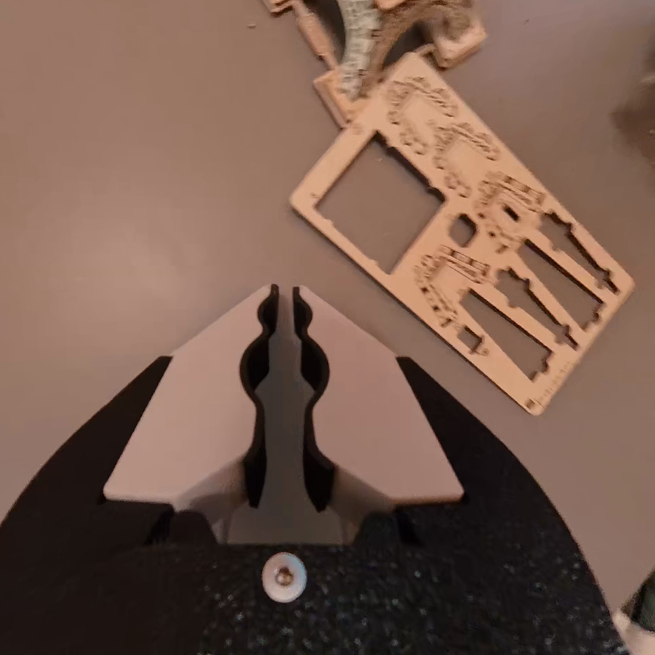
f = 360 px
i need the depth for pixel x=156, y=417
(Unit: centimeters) about 7.5 centimetres
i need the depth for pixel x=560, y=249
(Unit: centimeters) about 19.9 centimetres
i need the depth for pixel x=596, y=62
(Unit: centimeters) about 20.6 centimetres
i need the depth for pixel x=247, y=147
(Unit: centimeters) about 16.2 centimetres
